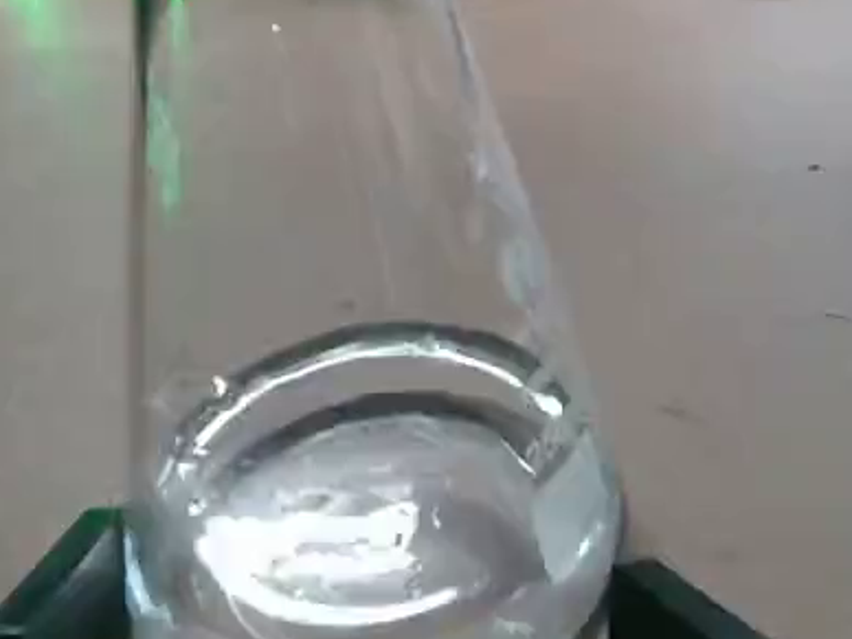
Seen from the gripper's frame, the fingertips reach the conical flask at pixel 363,416 by moving 0.7cm to the left, 1.4cm up and 1.4cm forward.
